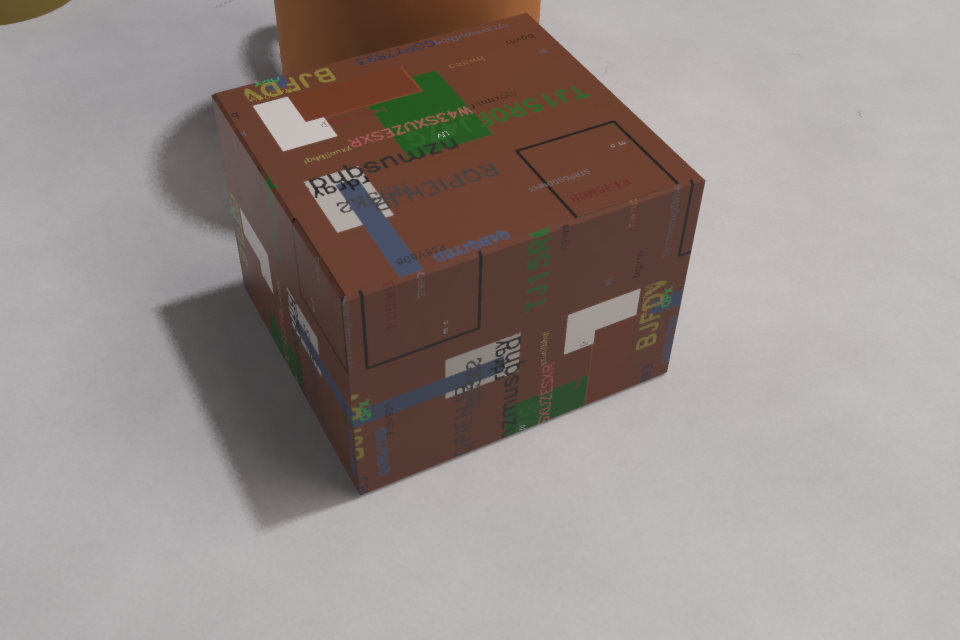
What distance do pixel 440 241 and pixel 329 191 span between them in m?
0.03

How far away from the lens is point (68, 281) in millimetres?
300

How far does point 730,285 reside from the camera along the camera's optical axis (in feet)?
1.00

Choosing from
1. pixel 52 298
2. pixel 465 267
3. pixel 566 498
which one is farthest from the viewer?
pixel 52 298

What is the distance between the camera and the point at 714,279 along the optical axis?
0.30 metres

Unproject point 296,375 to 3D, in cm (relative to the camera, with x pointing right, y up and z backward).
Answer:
(-4.4, -1.3, -27.3)

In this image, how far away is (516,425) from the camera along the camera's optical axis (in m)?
0.26

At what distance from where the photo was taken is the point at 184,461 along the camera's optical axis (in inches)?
10.17

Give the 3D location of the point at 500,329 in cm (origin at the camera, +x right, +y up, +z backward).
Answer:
(0.4, -0.2, -23.7)

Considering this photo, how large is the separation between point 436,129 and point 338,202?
3.2cm

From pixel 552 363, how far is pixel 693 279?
0.07 metres

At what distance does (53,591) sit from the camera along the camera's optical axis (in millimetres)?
234

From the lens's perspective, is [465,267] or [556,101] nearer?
[465,267]

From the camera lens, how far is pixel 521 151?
0.24 metres

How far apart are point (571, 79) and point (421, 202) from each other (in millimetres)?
56

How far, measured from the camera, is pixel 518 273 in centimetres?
22.8

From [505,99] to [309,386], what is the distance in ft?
0.26

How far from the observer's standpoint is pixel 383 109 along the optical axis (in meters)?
0.25

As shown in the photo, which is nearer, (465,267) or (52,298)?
(465,267)

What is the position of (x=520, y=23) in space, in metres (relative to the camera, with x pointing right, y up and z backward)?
(0.010, 0.073, -0.279)

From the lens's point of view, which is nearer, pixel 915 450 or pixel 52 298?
pixel 915 450

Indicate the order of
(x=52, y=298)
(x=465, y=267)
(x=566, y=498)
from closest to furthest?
(x=465, y=267), (x=566, y=498), (x=52, y=298)

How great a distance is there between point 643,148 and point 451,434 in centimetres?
7.5
